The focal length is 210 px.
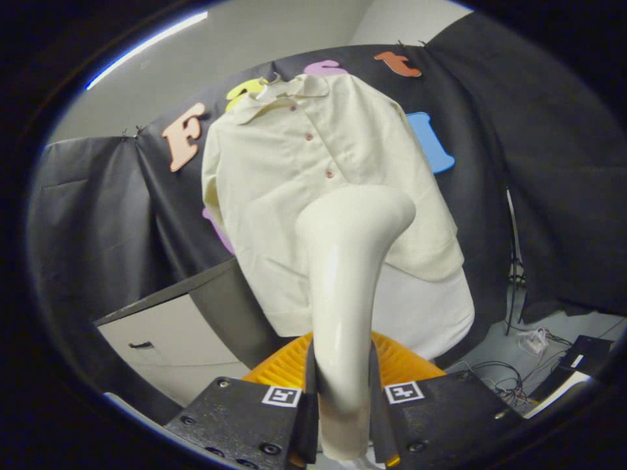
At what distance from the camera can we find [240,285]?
357 millimetres

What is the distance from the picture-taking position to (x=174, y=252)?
2.343 feet

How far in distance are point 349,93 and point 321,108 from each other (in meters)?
0.086

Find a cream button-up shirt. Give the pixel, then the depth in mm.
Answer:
[313, 163], 367 mm

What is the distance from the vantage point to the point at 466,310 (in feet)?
1.020

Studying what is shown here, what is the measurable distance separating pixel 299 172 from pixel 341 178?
0.249ft

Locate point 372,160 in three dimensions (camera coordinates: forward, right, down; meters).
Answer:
(0.363, 0.105, -0.159)

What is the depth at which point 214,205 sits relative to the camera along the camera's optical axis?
0.395 m

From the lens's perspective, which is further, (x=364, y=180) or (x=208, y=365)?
(x=364, y=180)

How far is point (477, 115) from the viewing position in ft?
2.000

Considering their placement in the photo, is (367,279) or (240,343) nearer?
(367,279)

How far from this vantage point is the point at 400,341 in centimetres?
32.4

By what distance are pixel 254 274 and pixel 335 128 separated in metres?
0.350

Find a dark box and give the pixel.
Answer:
(592, 350)

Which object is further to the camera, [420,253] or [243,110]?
[243,110]

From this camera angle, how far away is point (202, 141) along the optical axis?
27.76 inches

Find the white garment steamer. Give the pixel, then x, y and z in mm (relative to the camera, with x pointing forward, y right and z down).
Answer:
[345, 274], at (114, 17, 25)

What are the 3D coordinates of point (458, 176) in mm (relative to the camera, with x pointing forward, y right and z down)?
(666, 551, -273)

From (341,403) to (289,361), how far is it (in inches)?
1.71

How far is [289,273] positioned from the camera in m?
0.356
